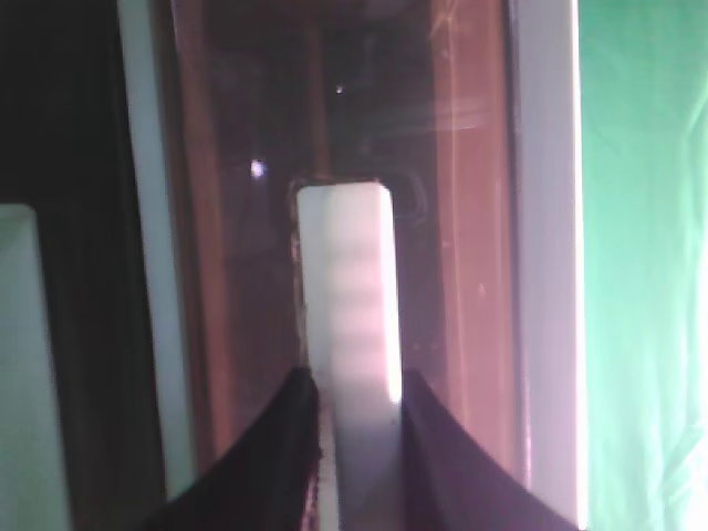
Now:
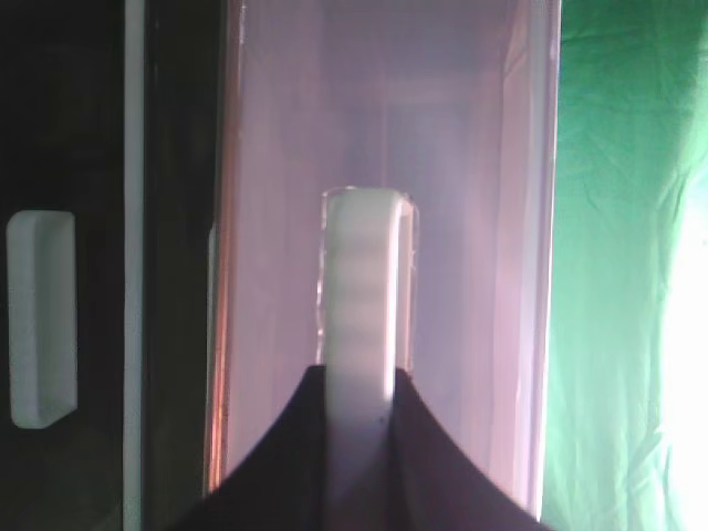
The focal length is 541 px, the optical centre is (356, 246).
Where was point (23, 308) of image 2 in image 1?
out of view
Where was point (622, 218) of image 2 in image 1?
[641, 154]
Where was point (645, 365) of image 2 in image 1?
[680, 343]
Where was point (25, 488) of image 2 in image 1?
out of view
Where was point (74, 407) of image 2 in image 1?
out of view
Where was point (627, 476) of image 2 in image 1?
[663, 482]
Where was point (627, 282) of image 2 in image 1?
[652, 238]
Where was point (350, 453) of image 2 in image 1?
moved
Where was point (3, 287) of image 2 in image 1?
out of view
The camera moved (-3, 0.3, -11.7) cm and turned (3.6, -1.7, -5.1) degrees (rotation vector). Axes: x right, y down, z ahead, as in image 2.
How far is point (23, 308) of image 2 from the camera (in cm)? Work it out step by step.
Match in image 1: out of view, so can't triangulate
Depth ~ 24.2 cm
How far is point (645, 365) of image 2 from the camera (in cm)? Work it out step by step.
Match in image 1: (680, 343)
Lens distortion: small
With the camera's turn undone = (680, 343) rotated by (-3.6, 1.7, 5.1) degrees = (696, 411)
Parallax in x = 696 - 645 = 51 px
Pixels from centre = 696 - 356 = 340 px
Depth = (focal length * move right - pixels from centre * move ahead) / parallax = (541 * (-3) - 340 * (-11.7)) / 51 = (-1623 - (-3978)) / 51 = 2355 / 51 = 46.2 cm
